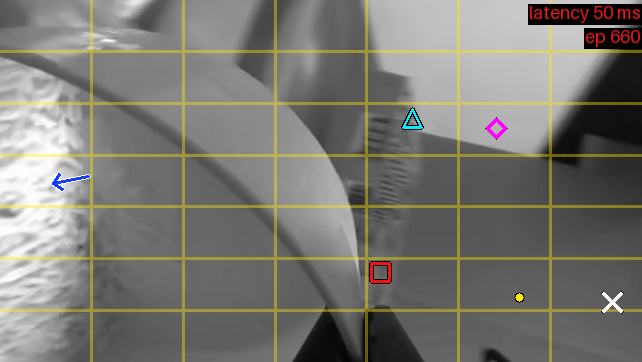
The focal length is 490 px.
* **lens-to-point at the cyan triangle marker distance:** 80.4cm
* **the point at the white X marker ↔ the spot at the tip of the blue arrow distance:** 121.3cm
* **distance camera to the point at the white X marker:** 106.5cm
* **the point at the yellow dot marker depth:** 111.3cm
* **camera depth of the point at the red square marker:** 106.0cm
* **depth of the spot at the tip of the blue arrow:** 12.9cm
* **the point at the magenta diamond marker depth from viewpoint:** 109.0cm
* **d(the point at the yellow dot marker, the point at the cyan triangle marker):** 57.3cm
